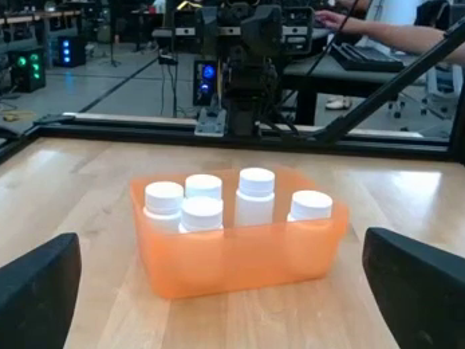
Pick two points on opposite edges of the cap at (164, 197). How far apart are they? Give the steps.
Real span ≈ 3.3 cm
Edge pixels: (145, 197), (181, 197)
Span in pixels = 181 - 145 = 36 px
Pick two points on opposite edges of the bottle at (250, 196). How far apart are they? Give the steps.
Real span ≈ 3.8 cm
Edge pixels: (236, 196), (274, 196)
Span in pixels = 274 - 236 = 38 px
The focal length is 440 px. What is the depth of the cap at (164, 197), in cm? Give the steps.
Depth = focal length * real span / span in pixels = 440 * 3.3 / 36 = 40.3 cm
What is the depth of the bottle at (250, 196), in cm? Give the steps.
Depth = focal length * real span / span in pixels = 440 * 3.8 / 38 = 44.0 cm
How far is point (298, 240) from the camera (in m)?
0.37
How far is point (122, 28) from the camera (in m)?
4.69
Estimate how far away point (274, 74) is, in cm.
70.4
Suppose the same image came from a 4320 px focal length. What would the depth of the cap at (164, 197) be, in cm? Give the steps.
Depth = focal length * real span / span in pixels = 4320 * 3.3 / 36 = 396.0 cm
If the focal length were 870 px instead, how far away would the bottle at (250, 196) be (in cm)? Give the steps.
Depth = focal length * real span / span in pixels = 870 * 3.8 / 38 = 87.0 cm
